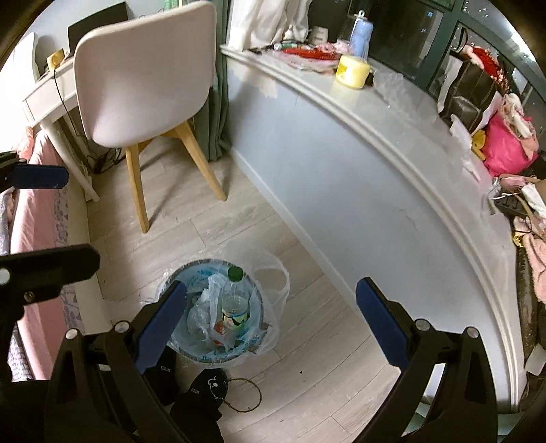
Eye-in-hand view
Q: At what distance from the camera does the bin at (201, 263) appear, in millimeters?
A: around 464 millimeters
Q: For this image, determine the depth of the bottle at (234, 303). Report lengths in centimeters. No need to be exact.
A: around 46 centimeters
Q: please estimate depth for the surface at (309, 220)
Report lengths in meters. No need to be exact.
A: around 0.74 meters
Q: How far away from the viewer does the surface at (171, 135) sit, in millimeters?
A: around 647 millimeters
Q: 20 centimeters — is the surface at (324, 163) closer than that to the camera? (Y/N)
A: N
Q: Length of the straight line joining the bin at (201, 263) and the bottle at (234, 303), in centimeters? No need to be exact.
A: around 12 centimeters
